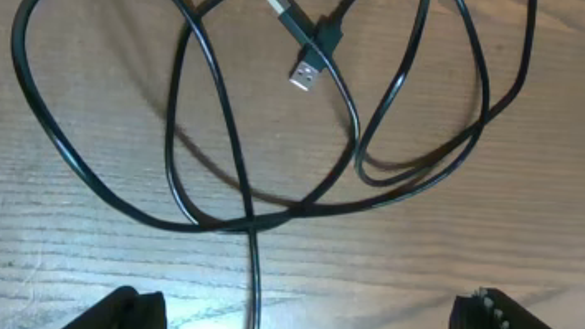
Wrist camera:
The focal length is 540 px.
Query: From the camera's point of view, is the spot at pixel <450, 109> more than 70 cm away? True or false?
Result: false
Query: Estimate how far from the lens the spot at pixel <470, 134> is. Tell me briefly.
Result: Close to 34.2 cm.
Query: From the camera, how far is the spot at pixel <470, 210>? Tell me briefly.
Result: Roughly 35.2 cm from the viewpoint.
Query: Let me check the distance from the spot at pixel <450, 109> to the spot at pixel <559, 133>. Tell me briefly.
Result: Straight line: 8.6 cm.
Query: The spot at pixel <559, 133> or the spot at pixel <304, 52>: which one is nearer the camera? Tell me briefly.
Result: The spot at pixel <304, 52> is the nearer one.
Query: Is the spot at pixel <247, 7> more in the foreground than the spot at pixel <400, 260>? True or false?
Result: true
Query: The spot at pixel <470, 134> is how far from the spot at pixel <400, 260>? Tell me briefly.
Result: Close to 9.2 cm.
